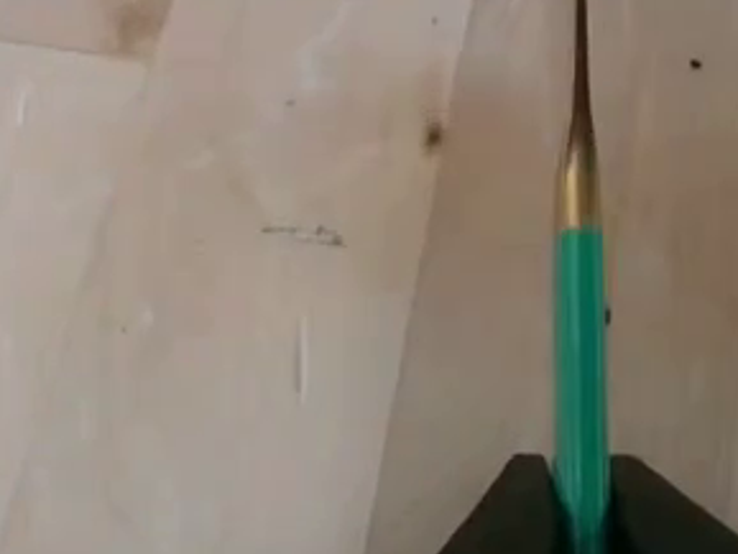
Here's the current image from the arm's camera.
the surface at (29, 100) depth estimate (m) ... 0.13
range the surface at (455, 430) to the surface at (256, 366) (m) ... 0.03
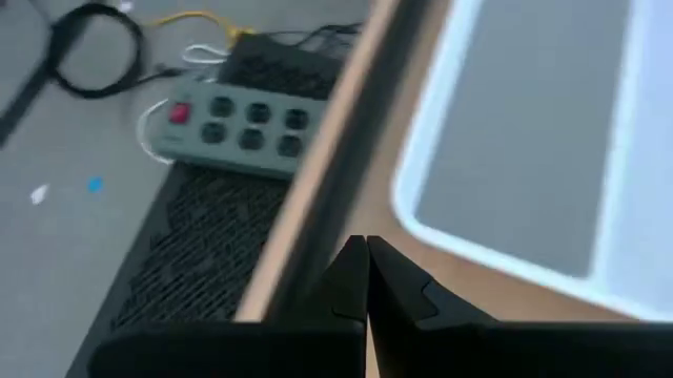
the surface at (210, 21) depth estimate (m) ... 1.17
range the surface at (654, 17) to the surface at (639, 79) (m) ... 0.04
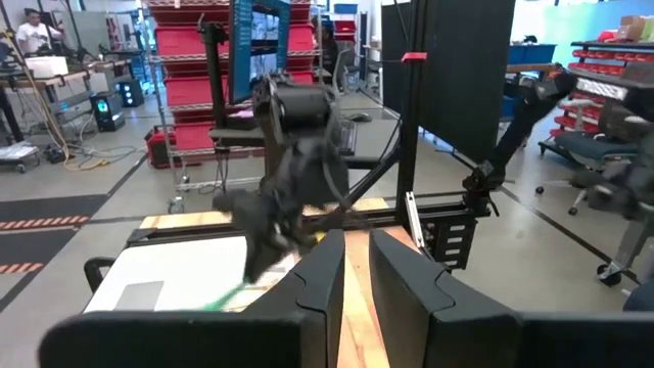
the surface at (591, 149) depth estimate (m) ... 2.52
range the surface at (19, 63) to the surface at (591, 149) (m) ... 5.49
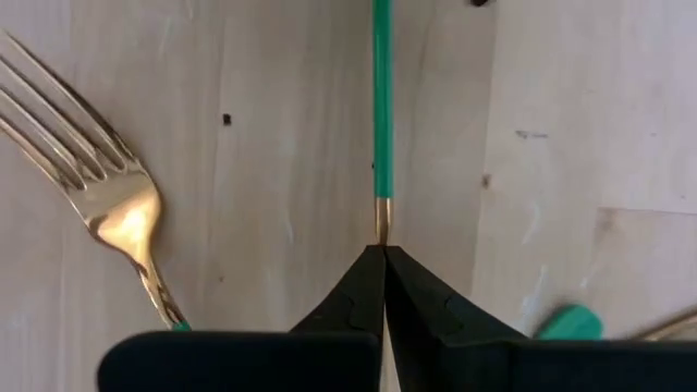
the surface at (602, 136) depth estimate (m) ... 0.13
range the surface at (679, 158) to the surface at (163, 184) (m) ... 0.18
